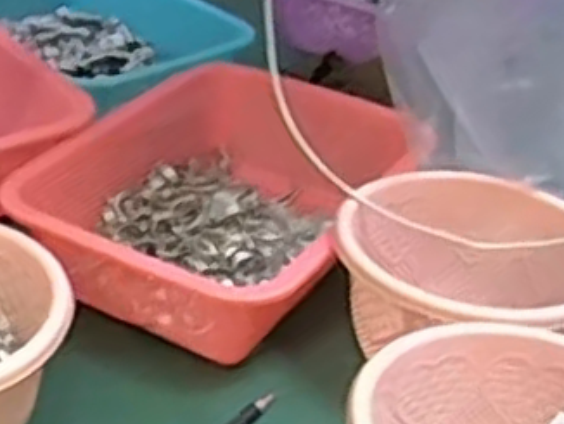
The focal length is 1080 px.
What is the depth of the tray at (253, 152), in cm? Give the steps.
Edges: (89, 308), (315, 84)
Physical size ≈ 20.8 cm
Size in the image = √((315 − 89)² + (308 − 84)²) = 318 px
Distance from the camera = focal length × physical size / size in the image = 1080 × 20.8 / 318 = 70.6 cm
